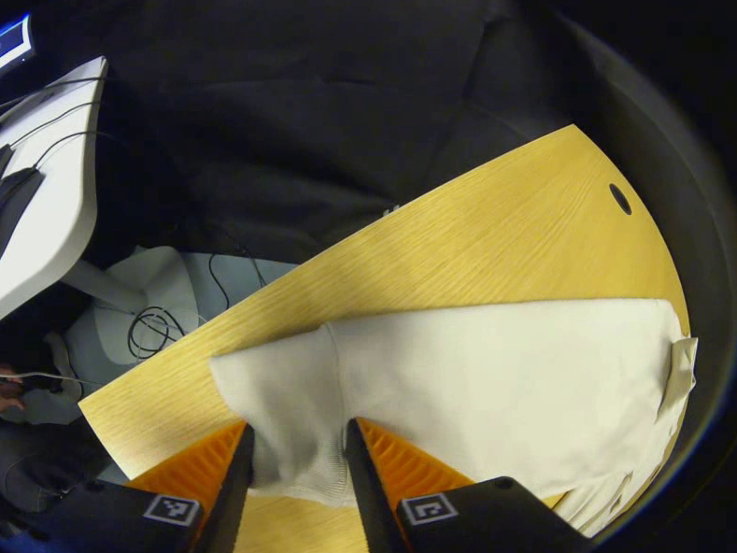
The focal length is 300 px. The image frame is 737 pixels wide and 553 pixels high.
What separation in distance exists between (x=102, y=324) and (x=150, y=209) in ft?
1.974

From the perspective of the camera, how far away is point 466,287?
0.180 m

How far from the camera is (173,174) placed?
0.670 metres

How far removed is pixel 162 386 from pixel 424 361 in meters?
0.141

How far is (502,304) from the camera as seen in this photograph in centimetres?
18.3

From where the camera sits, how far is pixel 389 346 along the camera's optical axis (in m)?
0.153

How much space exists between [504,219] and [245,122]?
2.050 feet

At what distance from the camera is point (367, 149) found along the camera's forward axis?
0.701 m

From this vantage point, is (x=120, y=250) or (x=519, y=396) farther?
(x=120, y=250)

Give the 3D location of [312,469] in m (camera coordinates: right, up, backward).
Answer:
(-0.024, -0.113, -0.123)

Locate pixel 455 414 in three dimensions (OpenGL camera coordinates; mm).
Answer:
(54, -87, -151)

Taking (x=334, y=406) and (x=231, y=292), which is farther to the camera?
(x=231, y=292)

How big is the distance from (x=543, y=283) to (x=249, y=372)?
0.689ft

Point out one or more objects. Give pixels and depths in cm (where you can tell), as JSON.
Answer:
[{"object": "cream garment", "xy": [495, 382], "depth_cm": 16.4}, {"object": "wooden table", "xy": [458, 241], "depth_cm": 19.1}, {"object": "white desk", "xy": [28, 241]}]

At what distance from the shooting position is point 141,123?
474mm

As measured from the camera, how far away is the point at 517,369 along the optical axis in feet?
0.558

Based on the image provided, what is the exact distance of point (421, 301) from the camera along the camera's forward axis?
0.169 m

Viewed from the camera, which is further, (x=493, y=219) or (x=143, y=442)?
(x=493, y=219)
